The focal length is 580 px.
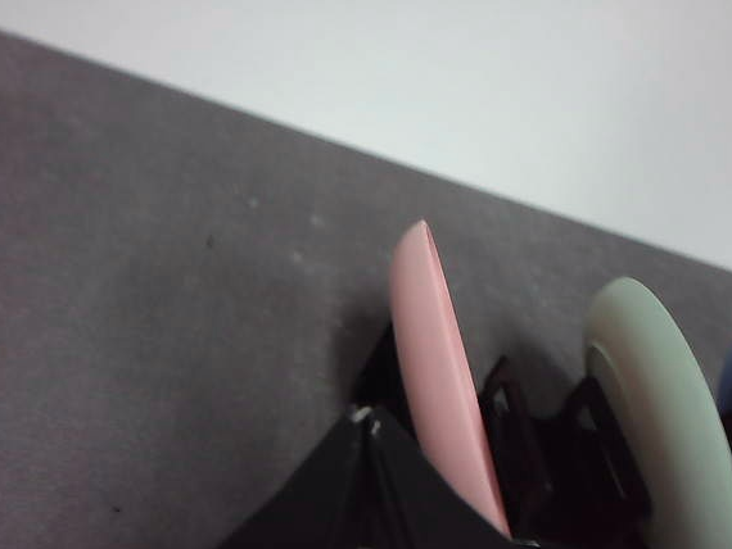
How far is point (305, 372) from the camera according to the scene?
1.417ft

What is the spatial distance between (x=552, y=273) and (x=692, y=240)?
1.073ft

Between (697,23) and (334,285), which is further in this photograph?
(697,23)

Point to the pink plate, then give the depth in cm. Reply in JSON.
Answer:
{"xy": [439, 377], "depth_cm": 25.3}

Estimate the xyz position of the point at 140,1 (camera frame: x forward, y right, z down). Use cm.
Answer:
(65.2, -24.8, -30.0)

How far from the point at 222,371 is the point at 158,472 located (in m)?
0.088

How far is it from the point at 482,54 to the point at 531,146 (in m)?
0.144

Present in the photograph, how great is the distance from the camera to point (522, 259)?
693mm

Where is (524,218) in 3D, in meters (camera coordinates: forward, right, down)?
(0.784, 0.213, -0.075)

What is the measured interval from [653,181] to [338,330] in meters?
0.560

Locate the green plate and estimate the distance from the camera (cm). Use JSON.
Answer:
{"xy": [671, 427], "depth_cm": 30.0}

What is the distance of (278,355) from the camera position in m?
0.435

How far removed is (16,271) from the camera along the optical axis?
0.408m

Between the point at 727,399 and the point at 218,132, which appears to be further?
the point at 218,132

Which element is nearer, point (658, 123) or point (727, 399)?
point (727, 399)

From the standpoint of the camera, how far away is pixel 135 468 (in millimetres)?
330

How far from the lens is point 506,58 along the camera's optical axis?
0.701 m

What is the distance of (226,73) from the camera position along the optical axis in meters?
0.703

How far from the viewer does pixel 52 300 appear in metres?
0.399
